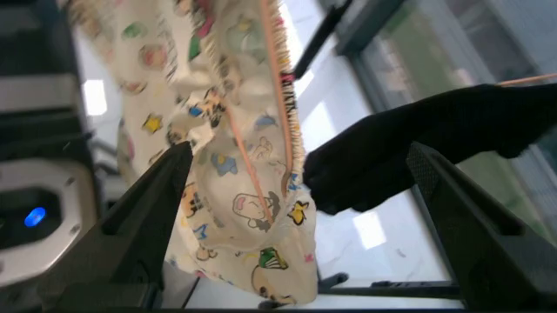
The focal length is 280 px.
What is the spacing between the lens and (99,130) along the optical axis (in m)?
1.026

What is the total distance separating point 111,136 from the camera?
3.365 feet

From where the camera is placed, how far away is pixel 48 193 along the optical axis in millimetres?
360

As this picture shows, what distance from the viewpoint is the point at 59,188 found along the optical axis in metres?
0.364

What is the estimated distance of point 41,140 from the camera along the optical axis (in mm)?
364

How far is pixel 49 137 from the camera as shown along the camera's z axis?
37.1 cm
